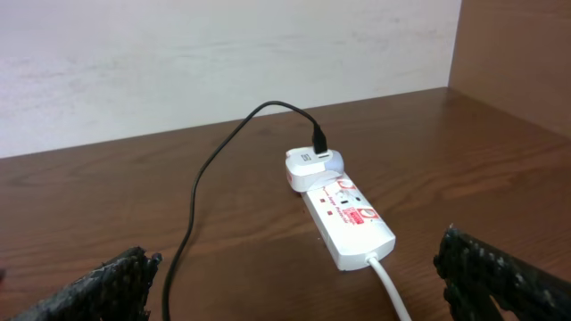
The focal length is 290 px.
Depth of the white adapter near (x=308, y=165) from the viewer in inches? Answer: The depth is 13.7 in.
Tell me the distance between the white adapter near (x=308, y=165) and point (x=375, y=63). Report lengths in inches. Answer: Estimated: 15.6 in.
Checking: how far is point (x=354, y=169) from my camera right now in inches? Answer: Roughly 17.0 in.
Let me know the depth of point (x=550, y=207). Report lengths in inches. Answer: 13.3 in, roughly.
How far off is point (x=471, y=176) from point (x=354, y=169) in inches? Answer: The distance is about 6.3 in.
Which sits closer to the camera, point (x=375, y=63) or point (x=471, y=176), in this frame? Answer: Should be point (x=471, y=176).
From the camera's point of view, which is nearer: point (x=424, y=306) or point (x=169, y=79)? Answer: I'd say point (x=424, y=306).
